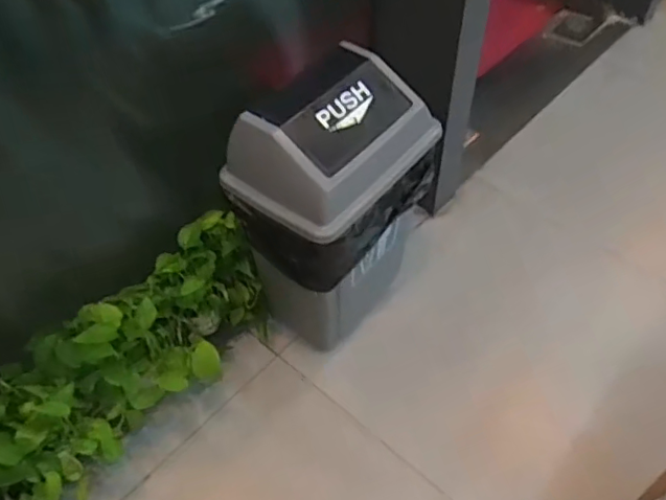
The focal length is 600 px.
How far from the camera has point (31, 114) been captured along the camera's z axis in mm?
2121

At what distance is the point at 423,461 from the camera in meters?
1.34

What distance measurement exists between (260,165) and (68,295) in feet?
1.75

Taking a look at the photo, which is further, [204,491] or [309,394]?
[309,394]

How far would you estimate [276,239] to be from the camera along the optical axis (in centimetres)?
110.5

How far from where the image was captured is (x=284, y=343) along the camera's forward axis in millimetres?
1436

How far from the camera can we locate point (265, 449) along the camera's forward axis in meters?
1.26

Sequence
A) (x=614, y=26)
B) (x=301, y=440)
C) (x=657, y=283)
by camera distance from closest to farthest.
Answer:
1. (x=301, y=440)
2. (x=657, y=283)
3. (x=614, y=26)

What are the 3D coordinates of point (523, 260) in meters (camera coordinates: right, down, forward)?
(0.630, 0.036, 2.003)

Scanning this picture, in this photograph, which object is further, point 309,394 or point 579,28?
point 579,28

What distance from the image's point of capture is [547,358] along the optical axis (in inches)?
78.89

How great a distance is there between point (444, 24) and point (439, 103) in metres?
0.18

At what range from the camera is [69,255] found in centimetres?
127.4

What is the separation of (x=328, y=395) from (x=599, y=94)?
1.35 m

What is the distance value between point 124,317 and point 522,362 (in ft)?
4.26

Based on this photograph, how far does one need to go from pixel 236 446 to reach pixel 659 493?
2.695 feet

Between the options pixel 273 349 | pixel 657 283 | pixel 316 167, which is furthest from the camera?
pixel 657 283

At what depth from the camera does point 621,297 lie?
1859 mm

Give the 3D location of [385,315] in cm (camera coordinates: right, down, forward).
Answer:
(12.3, 15.3, 142.0)

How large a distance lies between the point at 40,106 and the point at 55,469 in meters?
1.50

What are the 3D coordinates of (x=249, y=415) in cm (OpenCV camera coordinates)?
(-18.3, 36.2, 132.3)

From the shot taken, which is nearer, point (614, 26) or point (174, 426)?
point (174, 426)

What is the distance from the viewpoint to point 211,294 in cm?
128.0
